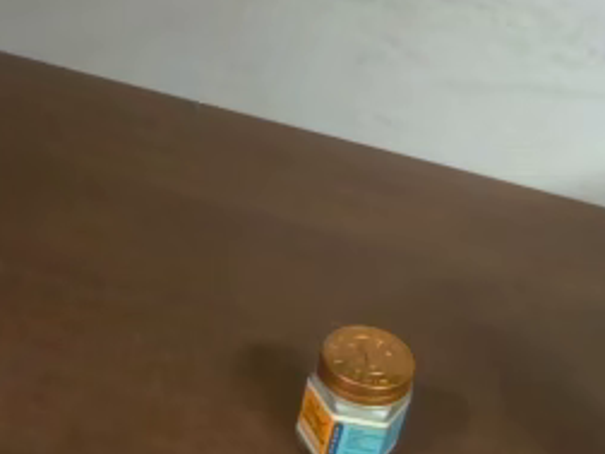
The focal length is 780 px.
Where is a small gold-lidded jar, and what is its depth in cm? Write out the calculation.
Pixel: (356, 399)
Opposite edges: (307, 382), (405, 415)
Apparent span = √((405 - 307)² + (415 - 382)²) = 103 px
True span ≈ 4.2 cm
Depth = focal length × true span / apparent span = 780 × 4.2 / 103 = 31.8 cm
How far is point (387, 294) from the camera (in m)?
0.459
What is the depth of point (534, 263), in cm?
52.9
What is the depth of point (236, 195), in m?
0.523
